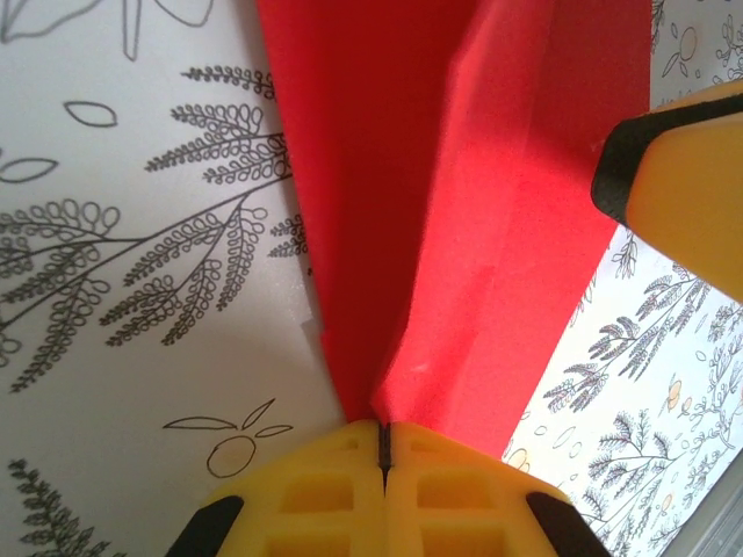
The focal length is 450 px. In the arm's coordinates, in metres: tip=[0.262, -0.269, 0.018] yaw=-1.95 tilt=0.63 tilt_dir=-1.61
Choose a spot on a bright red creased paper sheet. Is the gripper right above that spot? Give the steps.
Bright red creased paper sheet: pixel (447, 122)
Where the gripper would land: (371, 433)
Gap right in the image ≈ 0.013 m
Gap up in the image ≈ 0.063 m
Image right, in the arm's axes = (cos(yaw), sin(yaw)) = (cos(-1.95), sin(-1.95)) = (-0.370, -0.929)
Image up, in the arm's axes = (-sin(yaw), cos(yaw)) = (0.929, -0.370)
Move = gap right × image right + gap up × image up = 0.013 × (-0.370, -0.929) + 0.063 × (0.929, -0.370) = (0.054, -0.035) m
New position = tip + move = (0.262, -0.269) + (0.054, -0.035) = (0.316, -0.304) m
Length of the move = √(0.054² + (-0.035)²) = 0.064 m
Lined up (within 0.02 m)? 0.064 ≥ 0.02, so no
